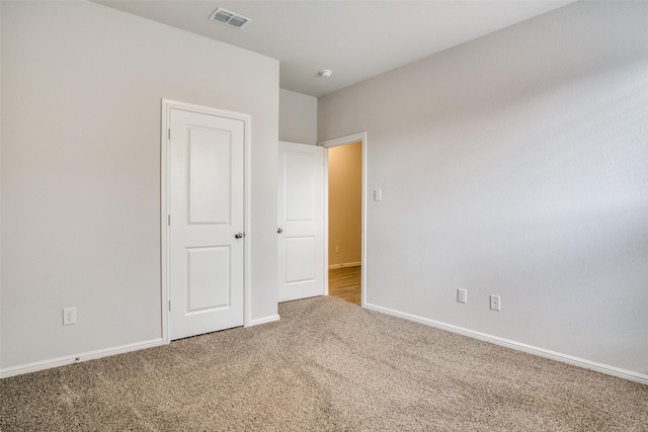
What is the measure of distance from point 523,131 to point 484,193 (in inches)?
22.4

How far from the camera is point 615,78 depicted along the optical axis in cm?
229

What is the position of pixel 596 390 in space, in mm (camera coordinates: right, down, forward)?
(1681, 1073, 2119)

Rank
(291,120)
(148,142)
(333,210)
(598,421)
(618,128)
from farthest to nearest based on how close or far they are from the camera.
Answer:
(333,210) → (291,120) → (148,142) → (618,128) → (598,421)

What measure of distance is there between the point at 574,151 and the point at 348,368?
7.29ft

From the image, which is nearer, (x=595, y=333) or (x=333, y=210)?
(x=595, y=333)

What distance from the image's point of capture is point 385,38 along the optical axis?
3006mm

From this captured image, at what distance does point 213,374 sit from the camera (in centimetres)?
229

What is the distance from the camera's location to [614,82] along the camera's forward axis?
2291mm

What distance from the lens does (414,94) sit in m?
3.47

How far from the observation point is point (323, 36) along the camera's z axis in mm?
2982

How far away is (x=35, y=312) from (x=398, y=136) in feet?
11.0

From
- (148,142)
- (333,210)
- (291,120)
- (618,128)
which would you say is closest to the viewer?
(618,128)

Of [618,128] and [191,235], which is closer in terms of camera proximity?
[618,128]

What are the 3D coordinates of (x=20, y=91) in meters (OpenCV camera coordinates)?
(-1.99, -0.82, 2.25)

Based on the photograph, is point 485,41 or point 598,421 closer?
point 598,421

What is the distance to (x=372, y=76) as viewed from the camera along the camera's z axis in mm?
3854

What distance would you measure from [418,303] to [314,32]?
2684 millimetres

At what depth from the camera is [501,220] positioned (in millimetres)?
2832

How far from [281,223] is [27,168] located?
8.01 ft

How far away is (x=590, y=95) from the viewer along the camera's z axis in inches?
93.8

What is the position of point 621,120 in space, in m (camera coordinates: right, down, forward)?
(1.96, -0.63, 2.27)

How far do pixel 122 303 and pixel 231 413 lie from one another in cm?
137
